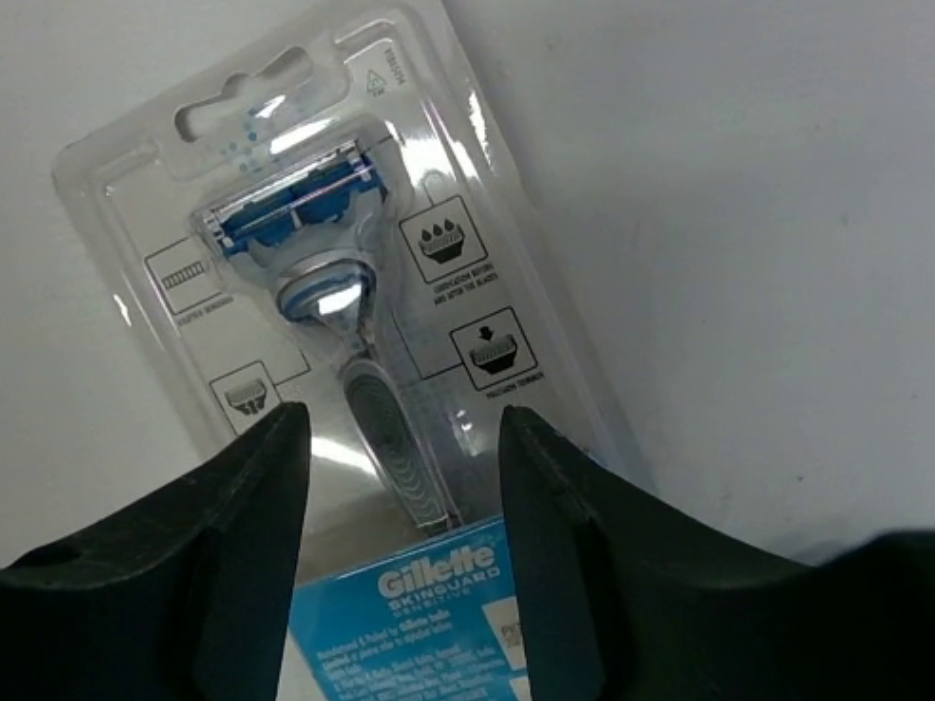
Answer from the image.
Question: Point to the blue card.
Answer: (420, 658)

